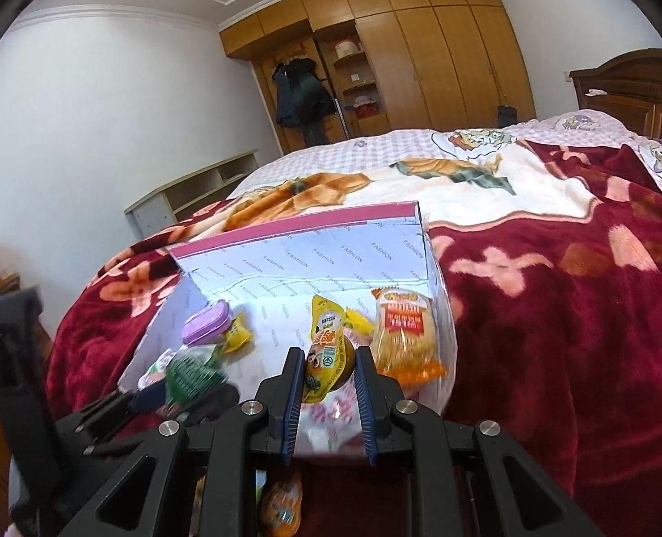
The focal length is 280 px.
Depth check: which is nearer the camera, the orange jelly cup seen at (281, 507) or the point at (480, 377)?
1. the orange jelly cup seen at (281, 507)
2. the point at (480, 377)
1
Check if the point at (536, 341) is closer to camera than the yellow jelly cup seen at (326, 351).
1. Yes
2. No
2
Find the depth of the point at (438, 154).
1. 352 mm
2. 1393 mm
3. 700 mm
3
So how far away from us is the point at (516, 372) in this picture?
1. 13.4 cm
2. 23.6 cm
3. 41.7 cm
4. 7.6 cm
1
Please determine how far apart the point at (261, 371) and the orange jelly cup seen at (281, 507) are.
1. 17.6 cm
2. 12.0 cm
2
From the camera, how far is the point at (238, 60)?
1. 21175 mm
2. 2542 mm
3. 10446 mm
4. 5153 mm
2
